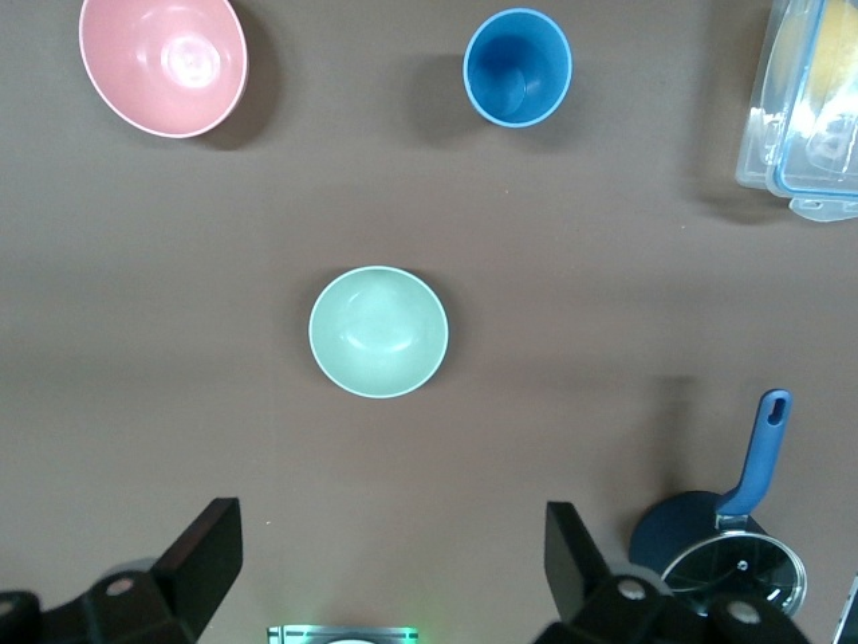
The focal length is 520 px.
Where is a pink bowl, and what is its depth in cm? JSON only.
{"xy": [165, 61], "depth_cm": 46.3}
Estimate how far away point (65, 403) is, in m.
0.574
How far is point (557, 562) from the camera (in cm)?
13.5
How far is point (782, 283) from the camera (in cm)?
55.8
